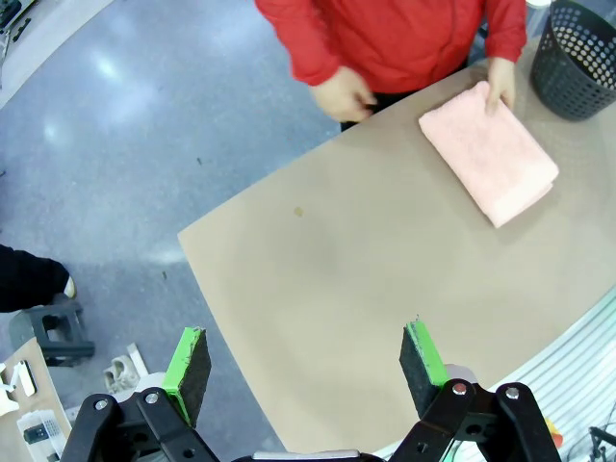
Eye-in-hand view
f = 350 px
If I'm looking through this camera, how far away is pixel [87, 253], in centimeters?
181.3cm.

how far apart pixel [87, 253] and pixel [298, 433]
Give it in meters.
1.793m.

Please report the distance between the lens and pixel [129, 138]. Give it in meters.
1.890m.

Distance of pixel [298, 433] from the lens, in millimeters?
621mm.

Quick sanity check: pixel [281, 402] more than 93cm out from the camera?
No.

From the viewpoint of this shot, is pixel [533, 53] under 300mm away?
No.

